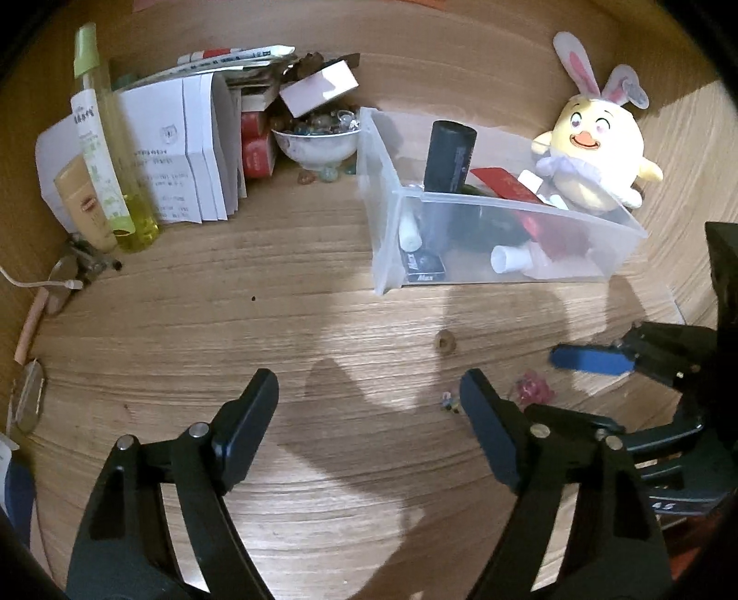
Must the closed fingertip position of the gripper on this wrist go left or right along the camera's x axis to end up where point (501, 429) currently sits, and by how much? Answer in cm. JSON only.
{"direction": "right", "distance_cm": 4.1}

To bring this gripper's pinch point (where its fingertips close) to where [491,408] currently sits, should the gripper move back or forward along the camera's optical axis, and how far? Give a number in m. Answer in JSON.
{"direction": "back", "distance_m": 0.048}

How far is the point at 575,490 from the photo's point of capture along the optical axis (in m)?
0.105

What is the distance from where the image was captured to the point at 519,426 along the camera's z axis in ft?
0.237

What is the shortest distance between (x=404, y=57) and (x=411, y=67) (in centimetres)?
1.6

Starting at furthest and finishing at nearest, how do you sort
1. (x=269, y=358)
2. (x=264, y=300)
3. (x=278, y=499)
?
(x=264, y=300) → (x=269, y=358) → (x=278, y=499)

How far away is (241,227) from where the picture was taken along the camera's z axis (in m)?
0.220

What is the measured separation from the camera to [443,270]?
0.182 metres

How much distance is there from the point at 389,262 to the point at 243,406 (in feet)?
0.377

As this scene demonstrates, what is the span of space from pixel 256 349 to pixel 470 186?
0.592 feet

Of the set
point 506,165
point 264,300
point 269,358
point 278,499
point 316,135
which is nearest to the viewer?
point 278,499

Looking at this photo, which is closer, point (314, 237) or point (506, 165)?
point (314, 237)

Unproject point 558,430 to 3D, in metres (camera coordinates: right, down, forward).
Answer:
(0.094, 0.065, 0.106)

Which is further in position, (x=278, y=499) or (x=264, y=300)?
(x=264, y=300)

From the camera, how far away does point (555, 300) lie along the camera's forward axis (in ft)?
0.652

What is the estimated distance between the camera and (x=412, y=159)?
26.8cm

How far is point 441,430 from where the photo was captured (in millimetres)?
133

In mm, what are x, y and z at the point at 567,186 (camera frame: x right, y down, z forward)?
(256, -145, 278)

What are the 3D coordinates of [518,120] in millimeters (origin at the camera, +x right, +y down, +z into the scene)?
(229, -273, 327)

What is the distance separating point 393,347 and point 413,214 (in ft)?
0.248

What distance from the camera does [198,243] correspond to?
20.5cm

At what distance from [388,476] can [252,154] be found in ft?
0.901

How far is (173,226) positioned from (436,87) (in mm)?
350

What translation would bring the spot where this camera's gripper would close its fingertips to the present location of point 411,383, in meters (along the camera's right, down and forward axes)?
(0.024, 0.012, 0.019)

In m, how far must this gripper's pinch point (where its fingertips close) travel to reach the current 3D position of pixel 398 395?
0.027

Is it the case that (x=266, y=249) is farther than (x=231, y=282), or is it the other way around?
(x=266, y=249)

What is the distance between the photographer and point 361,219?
9.27 inches
